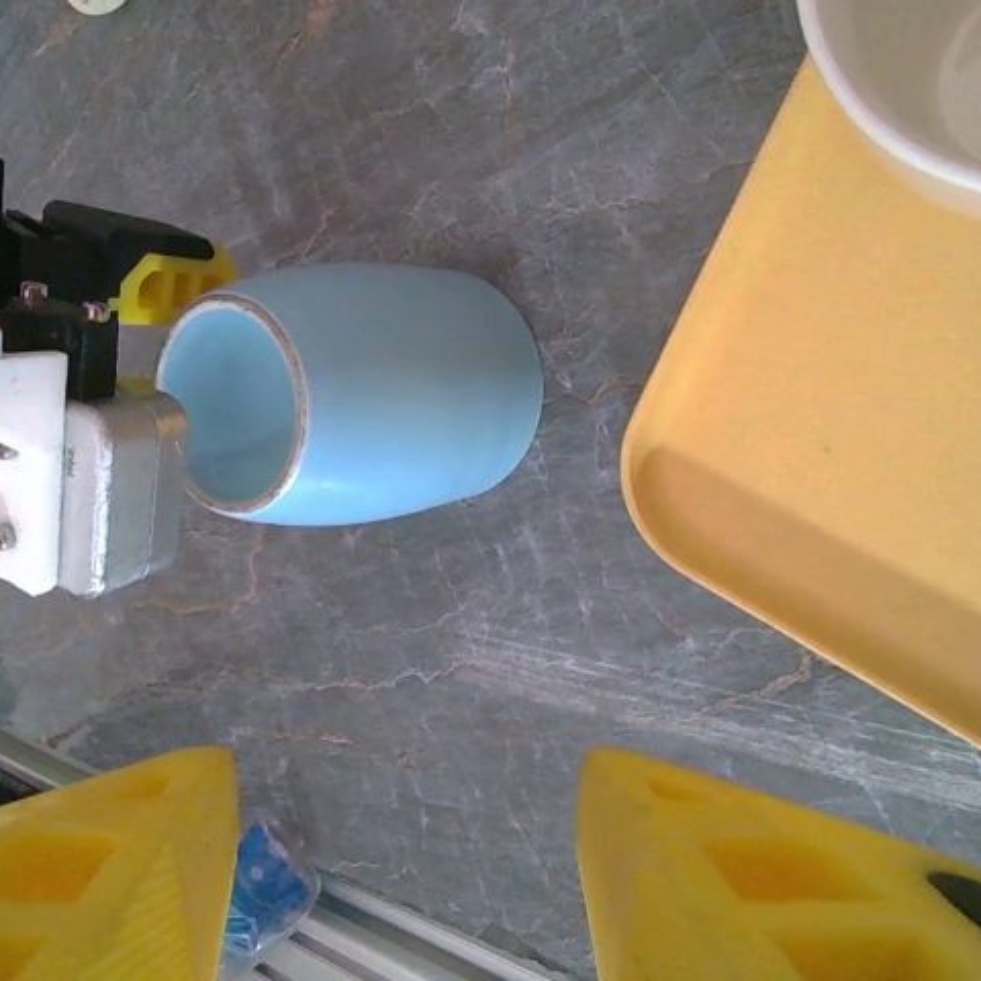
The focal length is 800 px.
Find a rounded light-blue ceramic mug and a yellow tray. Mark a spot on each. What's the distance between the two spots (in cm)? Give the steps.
Rounded light-blue ceramic mug: pixel (350, 393), depth ≈ 20.1 cm
Yellow tray: pixel (836, 454), depth ≈ 21.6 cm
Difference across the image ≈ 13.2 cm
Depth difference = 21.6 - 20.1 = 1.5 cm
Total distance = √(difference across the image² + depth difference²) = √(13.2² + 1.5²) = 13.3 cm
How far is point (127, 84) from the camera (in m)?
0.36
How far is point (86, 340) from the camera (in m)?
0.15
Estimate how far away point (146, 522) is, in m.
0.17
